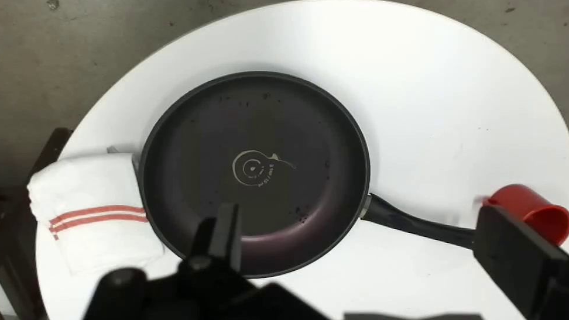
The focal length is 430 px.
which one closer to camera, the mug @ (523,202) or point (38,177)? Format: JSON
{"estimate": "point (38,177)"}
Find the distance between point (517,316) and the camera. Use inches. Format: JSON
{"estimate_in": 32.0}
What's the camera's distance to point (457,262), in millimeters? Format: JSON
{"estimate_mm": 742}
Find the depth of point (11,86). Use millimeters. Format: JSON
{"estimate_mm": 1283}
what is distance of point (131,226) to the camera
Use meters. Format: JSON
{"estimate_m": 0.594}
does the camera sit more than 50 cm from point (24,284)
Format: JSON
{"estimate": true}
